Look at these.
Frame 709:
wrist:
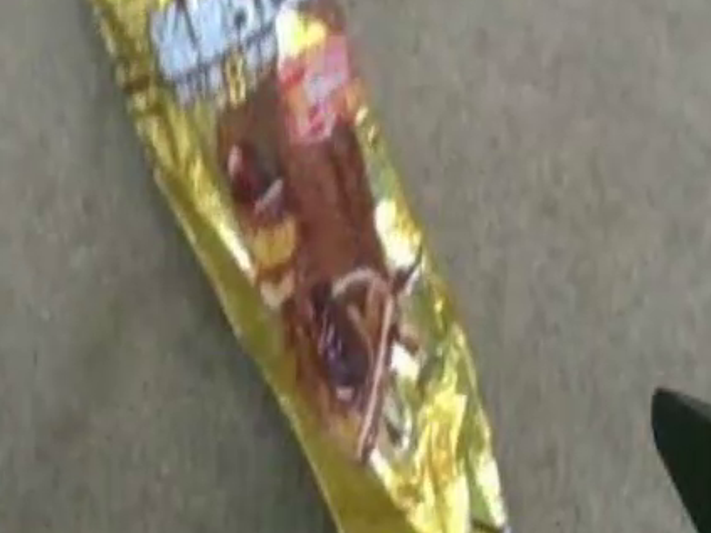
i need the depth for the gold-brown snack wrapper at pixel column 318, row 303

Roughly 226 mm.

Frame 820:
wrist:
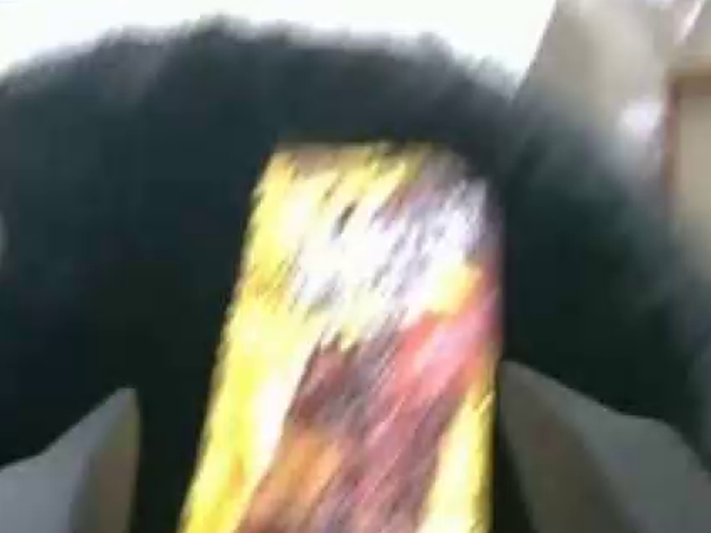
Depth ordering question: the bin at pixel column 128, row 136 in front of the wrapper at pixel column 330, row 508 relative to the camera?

No.

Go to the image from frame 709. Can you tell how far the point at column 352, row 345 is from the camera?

Roughly 223 mm.

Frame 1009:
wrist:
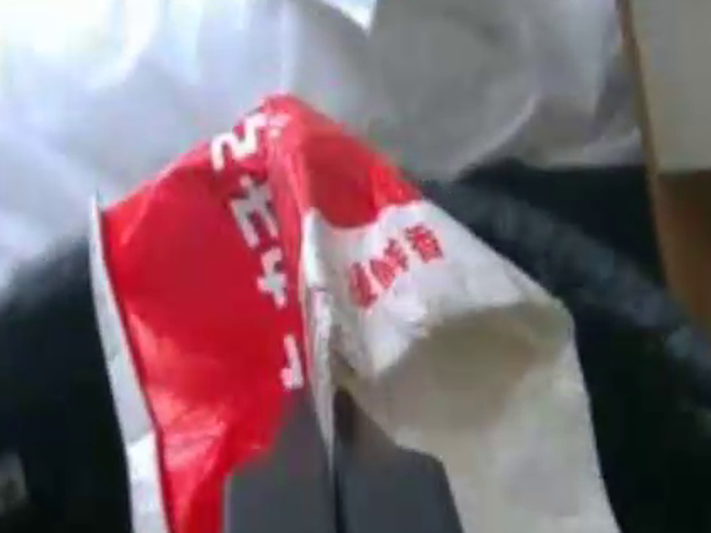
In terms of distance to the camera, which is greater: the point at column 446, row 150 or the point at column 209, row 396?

The point at column 446, row 150.

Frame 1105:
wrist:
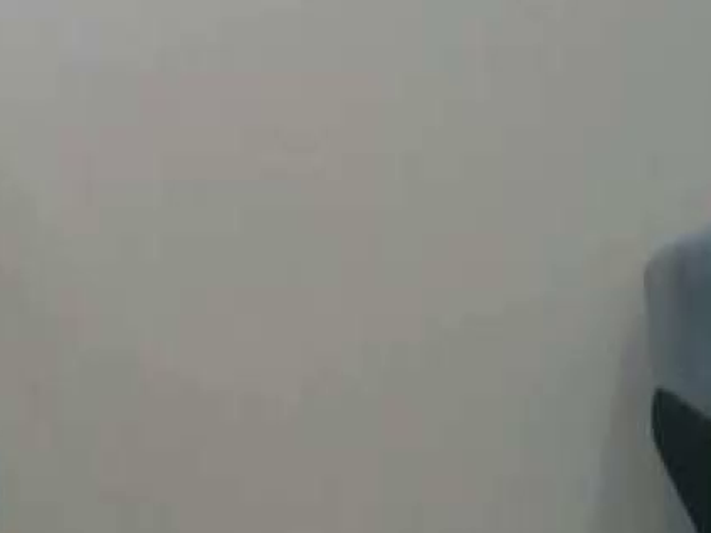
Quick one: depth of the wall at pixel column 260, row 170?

Roughly 870 mm.

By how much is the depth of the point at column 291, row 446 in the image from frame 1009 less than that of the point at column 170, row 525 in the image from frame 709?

83 mm.

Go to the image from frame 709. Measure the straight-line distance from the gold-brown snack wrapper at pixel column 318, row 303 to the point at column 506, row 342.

Roughly 65 mm.

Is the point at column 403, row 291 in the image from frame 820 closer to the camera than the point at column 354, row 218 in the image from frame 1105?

Yes.

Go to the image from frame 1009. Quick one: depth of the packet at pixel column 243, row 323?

Roughly 160 mm.

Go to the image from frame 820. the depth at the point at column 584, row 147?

Roughly 244 mm.

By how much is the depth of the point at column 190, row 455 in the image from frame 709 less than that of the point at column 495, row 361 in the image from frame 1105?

621 mm.

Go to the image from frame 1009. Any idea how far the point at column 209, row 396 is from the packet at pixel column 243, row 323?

Roughly 12 mm.

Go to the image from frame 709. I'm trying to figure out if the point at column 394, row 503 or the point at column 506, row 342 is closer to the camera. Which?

The point at column 394, row 503.

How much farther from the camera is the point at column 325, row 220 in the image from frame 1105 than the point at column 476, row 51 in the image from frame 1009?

169 mm.

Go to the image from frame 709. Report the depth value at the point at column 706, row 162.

Roughly 309 mm.

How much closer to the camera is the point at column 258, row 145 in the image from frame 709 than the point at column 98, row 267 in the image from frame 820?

39 mm.

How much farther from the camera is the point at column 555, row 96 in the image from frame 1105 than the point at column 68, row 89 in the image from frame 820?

570 mm.

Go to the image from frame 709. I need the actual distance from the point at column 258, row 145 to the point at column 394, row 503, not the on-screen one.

Roughly 86 mm.

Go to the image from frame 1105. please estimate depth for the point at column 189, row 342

Roughly 874 mm.

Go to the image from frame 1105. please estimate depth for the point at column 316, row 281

Roughly 860 mm.

